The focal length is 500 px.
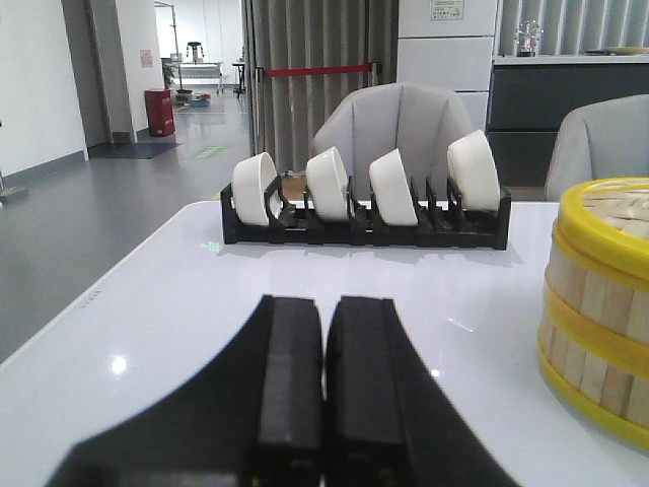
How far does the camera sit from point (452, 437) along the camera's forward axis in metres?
0.07

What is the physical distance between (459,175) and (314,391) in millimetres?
645

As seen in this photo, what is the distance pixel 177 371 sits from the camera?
0.44m

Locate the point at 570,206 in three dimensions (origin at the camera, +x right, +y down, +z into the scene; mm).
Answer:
(194, -12, 397)

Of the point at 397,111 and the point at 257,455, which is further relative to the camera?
the point at 397,111

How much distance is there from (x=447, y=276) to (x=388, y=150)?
993 mm

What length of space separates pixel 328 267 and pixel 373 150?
0.97 metres

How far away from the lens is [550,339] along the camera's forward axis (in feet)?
1.37

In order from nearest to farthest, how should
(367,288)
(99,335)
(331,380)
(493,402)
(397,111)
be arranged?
1. (331,380)
2. (493,402)
3. (99,335)
4. (367,288)
5. (397,111)

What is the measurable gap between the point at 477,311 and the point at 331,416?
19.22 inches

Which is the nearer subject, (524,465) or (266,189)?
(524,465)

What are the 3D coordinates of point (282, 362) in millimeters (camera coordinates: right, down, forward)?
(-8, 25, 89)

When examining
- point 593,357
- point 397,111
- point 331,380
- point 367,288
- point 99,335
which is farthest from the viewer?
point 397,111

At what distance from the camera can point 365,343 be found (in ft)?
0.31

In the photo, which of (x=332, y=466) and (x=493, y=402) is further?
(x=493, y=402)

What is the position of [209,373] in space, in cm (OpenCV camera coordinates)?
(-2.0, 2.6, 8.4)

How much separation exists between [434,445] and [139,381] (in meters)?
0.41

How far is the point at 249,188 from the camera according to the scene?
70.6 centimetres

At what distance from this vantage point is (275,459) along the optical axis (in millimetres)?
71

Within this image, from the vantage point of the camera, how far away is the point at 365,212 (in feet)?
2.54

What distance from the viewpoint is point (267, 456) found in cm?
7.1

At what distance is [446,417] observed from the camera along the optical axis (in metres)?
0.08

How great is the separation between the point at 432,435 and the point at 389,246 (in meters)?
0.65
